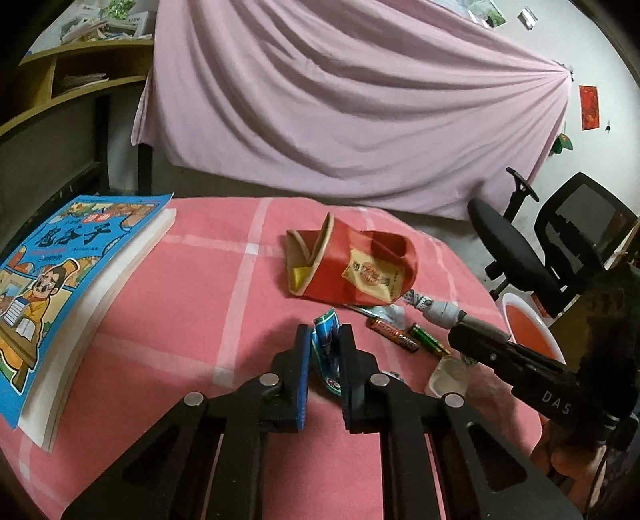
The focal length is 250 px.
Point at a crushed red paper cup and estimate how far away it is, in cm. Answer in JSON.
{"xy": [352, 266], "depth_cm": 15.9}
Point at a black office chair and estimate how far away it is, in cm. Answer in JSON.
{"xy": [508, 240], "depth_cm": 59.1}
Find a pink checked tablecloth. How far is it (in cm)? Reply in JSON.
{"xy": [192, 304], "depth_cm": 12.7}
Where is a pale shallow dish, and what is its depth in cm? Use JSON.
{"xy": [448, 374], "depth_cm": 14.3}
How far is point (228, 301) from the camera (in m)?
0.138
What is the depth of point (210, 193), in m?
0.929
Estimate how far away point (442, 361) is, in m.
0.150
